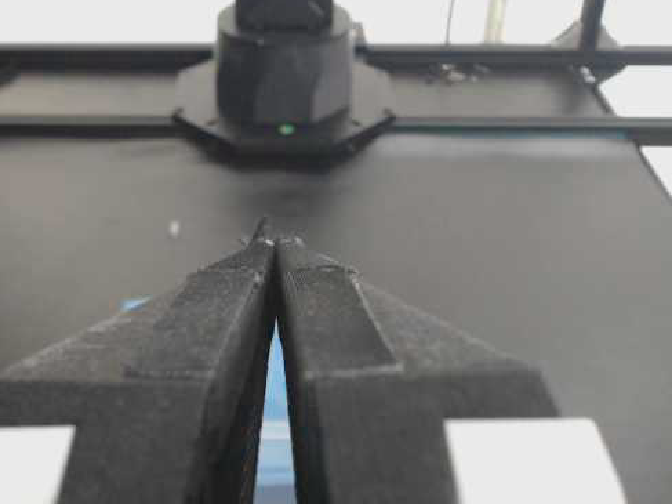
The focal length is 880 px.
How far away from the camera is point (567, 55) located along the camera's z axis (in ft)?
2.779

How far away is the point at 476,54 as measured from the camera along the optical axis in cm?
83.6

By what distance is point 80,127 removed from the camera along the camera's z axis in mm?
689

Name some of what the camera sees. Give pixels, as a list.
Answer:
- frame rail (44,123)
- towel (273,377)

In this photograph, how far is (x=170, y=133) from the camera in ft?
2.250

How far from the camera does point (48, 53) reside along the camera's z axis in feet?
2.641
